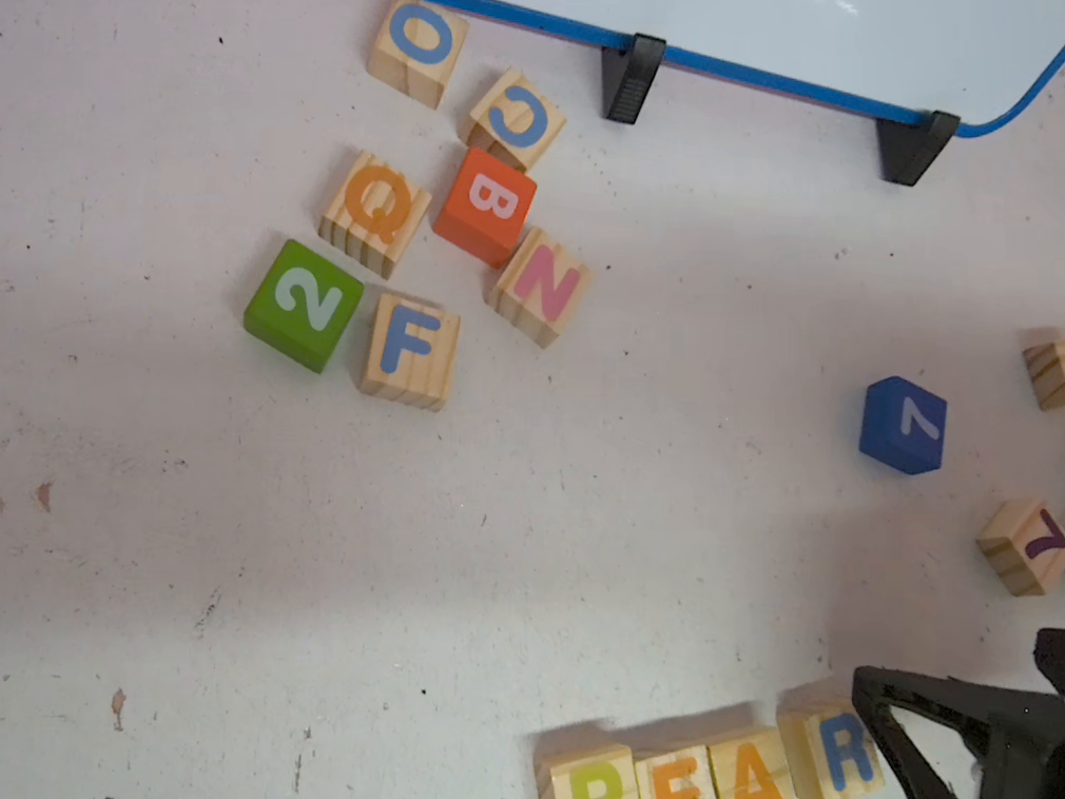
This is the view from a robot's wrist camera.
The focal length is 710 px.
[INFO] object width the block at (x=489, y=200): 2.9 centimetres.
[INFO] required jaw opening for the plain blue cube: 3.3 centimetres.
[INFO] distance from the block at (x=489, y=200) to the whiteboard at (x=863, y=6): 17.5 centimetres.
